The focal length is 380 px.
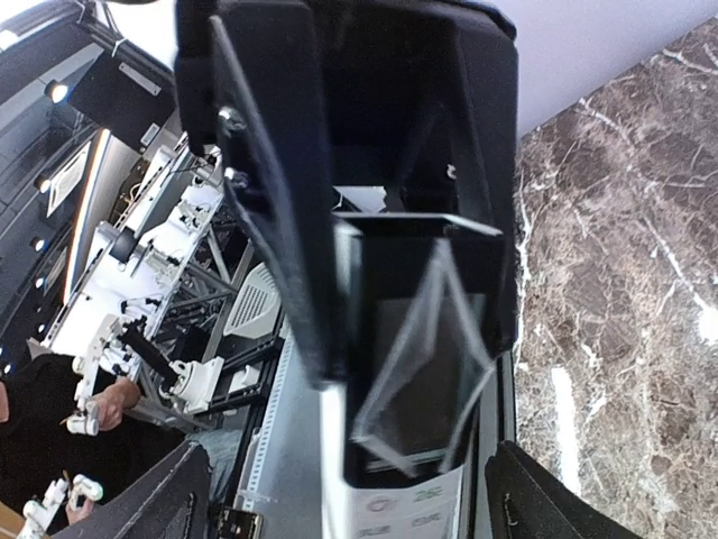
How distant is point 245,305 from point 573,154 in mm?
1083

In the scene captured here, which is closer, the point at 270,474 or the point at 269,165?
the point at 269,165

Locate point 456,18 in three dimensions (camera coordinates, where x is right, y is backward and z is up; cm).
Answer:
(2.7, -7.9, 6.2)

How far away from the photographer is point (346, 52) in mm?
85

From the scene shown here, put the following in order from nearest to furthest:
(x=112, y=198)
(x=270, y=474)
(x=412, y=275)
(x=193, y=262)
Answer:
(x=412, y=275), (x=270, y=474), (x=193, y=262), (x=112, y=198)

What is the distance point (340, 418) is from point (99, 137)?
5.688 meters

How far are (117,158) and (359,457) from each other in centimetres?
599.5

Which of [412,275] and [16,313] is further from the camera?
[16,313]

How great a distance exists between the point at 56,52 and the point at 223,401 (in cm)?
389.7

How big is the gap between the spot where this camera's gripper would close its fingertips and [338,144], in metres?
0.093

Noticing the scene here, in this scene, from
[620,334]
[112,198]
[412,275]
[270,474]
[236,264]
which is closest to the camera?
[412,275]

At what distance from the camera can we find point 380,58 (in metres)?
0.088

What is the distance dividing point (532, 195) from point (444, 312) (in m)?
0.470

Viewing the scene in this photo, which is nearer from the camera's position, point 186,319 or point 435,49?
point 435,49

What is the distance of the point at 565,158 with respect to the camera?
0.440 meters

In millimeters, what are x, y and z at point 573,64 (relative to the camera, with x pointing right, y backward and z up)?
(335, -448, 305)

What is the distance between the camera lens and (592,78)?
17.72 inches

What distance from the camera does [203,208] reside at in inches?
143.39

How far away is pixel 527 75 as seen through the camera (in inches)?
19.11

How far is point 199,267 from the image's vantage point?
3.426 m

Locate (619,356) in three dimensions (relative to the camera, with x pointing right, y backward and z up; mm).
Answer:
(235, -271, -75)

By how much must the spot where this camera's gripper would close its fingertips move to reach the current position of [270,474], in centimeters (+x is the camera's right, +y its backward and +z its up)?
(-13.1, -48.4, -29.2)

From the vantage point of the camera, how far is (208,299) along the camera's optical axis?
3481 millimetres

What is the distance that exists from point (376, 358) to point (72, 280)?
5.580 meters

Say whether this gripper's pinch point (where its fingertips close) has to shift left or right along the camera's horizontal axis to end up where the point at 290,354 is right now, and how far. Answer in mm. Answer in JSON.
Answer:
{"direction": "left", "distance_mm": 116}

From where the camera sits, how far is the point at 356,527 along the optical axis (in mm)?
74

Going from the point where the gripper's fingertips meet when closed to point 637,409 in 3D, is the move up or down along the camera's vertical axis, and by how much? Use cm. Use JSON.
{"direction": "down", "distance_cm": 5.9}
